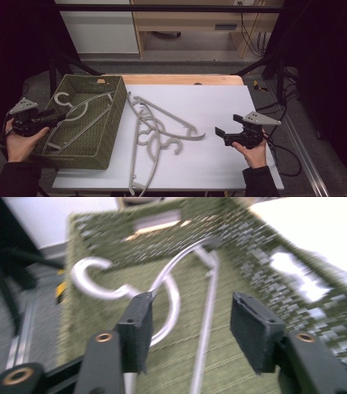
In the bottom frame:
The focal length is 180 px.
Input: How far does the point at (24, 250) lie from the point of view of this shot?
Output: Around 100.3 cm
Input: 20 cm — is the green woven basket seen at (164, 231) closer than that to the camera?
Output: No
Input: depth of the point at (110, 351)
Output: Around 6.3 cm
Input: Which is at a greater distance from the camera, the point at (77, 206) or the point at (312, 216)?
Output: The point at (77, 206)
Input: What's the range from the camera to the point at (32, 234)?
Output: Around 116.8 cm
